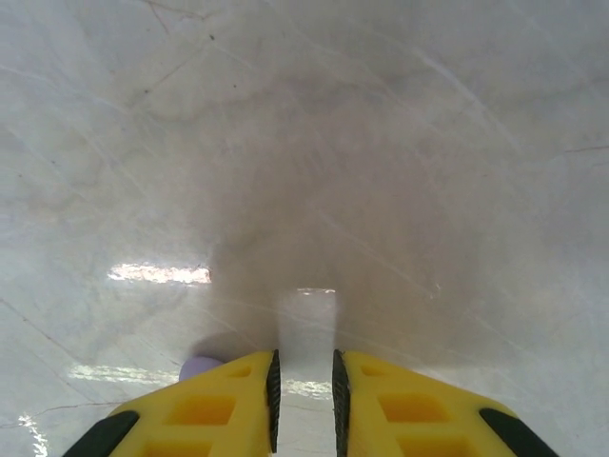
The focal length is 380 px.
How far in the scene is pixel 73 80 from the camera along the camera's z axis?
0.224 ft

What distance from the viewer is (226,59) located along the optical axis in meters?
0.07

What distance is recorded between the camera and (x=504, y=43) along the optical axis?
62 mm

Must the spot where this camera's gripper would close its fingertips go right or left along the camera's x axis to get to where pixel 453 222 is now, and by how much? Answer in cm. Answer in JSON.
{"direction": "right", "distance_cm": 3.0}

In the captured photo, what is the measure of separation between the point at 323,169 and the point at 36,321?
8.2 cm

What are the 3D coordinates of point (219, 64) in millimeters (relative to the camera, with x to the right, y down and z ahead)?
(-14, -29, 66)

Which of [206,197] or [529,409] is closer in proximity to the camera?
[206,197]

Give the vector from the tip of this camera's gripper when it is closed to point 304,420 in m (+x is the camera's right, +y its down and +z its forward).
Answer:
(0.000, 0.019, 0.012)

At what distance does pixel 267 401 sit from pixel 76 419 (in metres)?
0.07

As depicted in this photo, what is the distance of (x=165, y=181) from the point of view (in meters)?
0.08

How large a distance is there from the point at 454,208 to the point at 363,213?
1.8 cm

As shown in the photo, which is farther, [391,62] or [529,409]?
[529,409]

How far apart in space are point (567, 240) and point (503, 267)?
0.044ft

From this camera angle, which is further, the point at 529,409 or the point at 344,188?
the point at 529,409

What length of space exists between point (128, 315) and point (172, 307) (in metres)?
0.01

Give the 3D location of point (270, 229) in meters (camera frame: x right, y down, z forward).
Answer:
(-0.006, 0.000, 0.079)

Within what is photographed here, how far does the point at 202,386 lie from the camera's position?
0.07 meters

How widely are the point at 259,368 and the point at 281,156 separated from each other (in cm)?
4.4

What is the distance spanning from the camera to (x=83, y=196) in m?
0.08

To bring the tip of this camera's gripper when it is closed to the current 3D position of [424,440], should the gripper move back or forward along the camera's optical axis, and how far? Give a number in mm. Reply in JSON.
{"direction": "back", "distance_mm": 37}

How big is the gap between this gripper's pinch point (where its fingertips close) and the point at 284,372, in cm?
0.7

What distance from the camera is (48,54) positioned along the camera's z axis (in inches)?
2.62

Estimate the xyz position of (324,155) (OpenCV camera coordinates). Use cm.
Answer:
(0.5, -1.4, 7.2)

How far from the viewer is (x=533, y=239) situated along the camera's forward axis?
77 millimetres

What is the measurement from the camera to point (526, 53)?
63 millimetres
